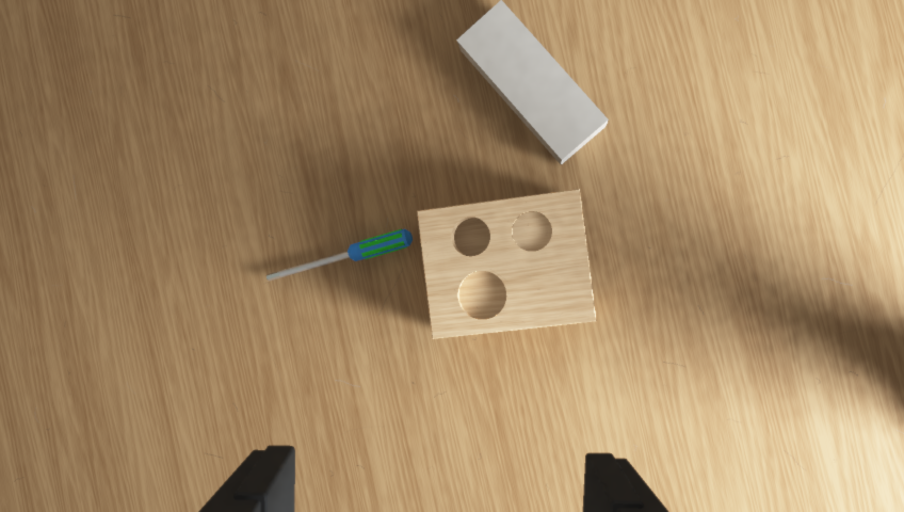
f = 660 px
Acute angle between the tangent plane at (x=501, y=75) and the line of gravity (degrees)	90 deg
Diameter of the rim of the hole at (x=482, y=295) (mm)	30mm
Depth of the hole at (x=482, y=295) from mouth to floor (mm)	6mm
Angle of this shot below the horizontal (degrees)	82 deg
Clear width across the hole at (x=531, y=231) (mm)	24mm
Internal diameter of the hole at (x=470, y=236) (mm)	24mm
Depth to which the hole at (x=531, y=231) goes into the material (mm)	3mm
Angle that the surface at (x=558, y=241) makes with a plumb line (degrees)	89 deg
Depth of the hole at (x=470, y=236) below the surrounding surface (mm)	13mm
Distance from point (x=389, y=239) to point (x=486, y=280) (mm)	77mm
